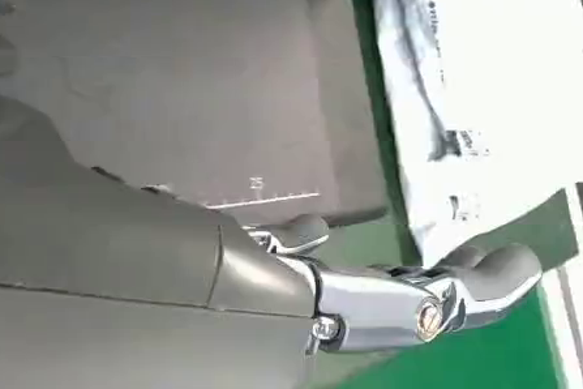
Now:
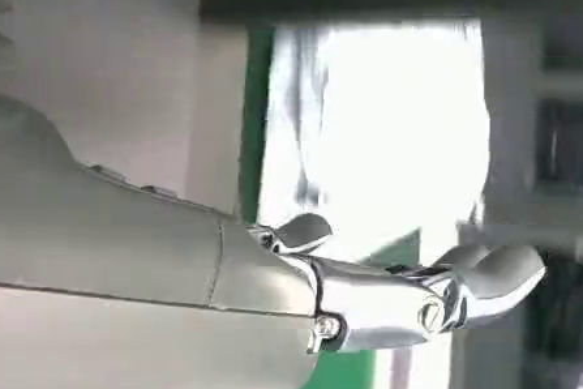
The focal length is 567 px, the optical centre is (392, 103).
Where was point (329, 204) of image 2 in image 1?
[471, 150]
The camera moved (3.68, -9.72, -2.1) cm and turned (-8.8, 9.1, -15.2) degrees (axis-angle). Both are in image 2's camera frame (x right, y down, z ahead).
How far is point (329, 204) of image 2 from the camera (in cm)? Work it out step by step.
In image 1: (471, 150)
Lens distortion: small
Corrected for the turn = (471, 150) rotated by (8.8, -9.1, 15.2) degrees = (378, 71)
Disparity in y = 71 - 204 = -133 px
Pixels from centre = 71 - 103 = -32 px
Depth = (focal length * move down - pixels from centre * move ahead) / disparity = (567 * (-9.72) - (-32) * (-2.1)) / (-133) = (-5511.24 - 67.2) / (-133) = -5578.44 / (-133) = 41.9 cm
